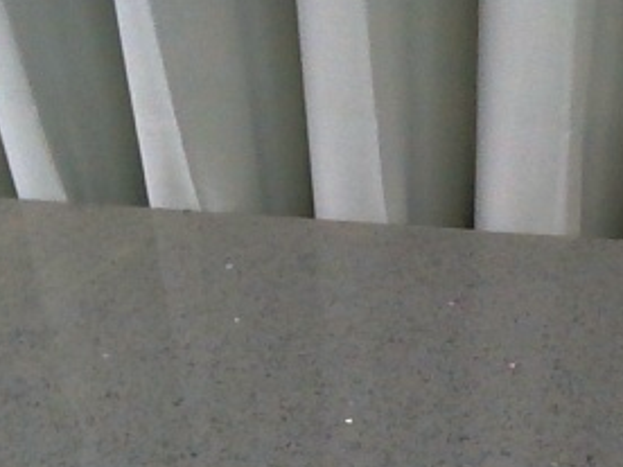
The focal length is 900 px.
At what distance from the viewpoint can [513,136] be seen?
65.8cm

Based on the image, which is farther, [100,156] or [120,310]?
[100,156]

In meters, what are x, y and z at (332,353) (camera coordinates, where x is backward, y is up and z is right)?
(-0.562, -0.075, 0.014)

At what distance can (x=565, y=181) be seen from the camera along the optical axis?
66.5 cm

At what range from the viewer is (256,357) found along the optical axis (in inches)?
22.15

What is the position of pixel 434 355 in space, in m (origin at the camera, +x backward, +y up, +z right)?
(-0.551, -0.075, 0.076)

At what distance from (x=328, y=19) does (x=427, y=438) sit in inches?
12.27

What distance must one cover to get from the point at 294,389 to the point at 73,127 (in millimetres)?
347

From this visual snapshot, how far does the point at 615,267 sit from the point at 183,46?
1.153ft

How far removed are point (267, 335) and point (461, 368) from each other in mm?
130

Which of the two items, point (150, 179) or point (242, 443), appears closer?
point (242, 443)

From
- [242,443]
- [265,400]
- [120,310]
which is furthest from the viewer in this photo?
[120,310]

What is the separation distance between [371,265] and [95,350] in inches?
8.08

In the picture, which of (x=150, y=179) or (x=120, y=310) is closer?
(x=120, y=310)

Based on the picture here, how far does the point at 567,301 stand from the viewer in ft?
1.977

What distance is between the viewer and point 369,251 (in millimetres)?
693

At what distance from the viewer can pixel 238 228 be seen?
74.4 cm

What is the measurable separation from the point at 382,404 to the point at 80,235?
1.109ft

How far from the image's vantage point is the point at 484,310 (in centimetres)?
59.7

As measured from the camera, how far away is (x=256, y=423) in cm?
50.1

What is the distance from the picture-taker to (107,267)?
692mm

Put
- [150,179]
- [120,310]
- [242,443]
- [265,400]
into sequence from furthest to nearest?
[150,179]
[120,310]
[265,400]
[242,443]

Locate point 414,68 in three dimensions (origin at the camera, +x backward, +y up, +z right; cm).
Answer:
(-67.3, 12.0, 7.7)
